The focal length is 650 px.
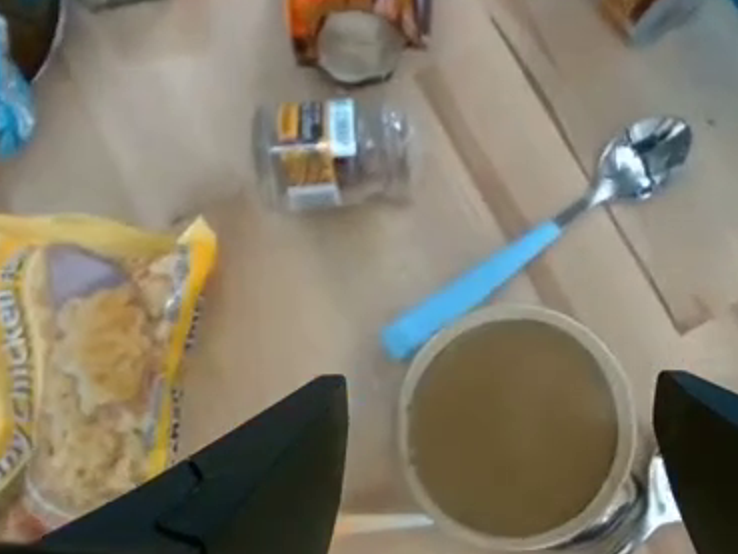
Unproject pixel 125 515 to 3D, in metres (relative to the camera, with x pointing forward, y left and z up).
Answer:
(0.066, 0.023, -0.023)

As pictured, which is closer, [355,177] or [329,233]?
[355,177]

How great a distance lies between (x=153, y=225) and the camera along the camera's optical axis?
289 mm

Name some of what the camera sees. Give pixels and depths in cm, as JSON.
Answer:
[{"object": "cup", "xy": [517, 425], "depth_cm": 15.3}]

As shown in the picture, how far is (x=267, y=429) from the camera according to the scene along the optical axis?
0.085 meters

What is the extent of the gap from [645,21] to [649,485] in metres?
0.191

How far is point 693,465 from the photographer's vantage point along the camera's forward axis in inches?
3.42

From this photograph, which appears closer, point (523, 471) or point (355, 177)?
point (523, 471)

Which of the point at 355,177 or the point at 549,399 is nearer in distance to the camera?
the point at 549,399

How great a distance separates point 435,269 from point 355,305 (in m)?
0.036

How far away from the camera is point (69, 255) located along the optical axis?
0.830 feet

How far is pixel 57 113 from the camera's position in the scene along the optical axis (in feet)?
0.994

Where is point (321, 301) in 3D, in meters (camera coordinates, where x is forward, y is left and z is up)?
(0.275, 0.019, -0.010)

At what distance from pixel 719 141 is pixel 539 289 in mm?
105

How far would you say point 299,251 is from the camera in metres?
0.280

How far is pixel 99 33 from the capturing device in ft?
1.014

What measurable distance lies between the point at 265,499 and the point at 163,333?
7.30 inches

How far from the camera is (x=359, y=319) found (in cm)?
27.1
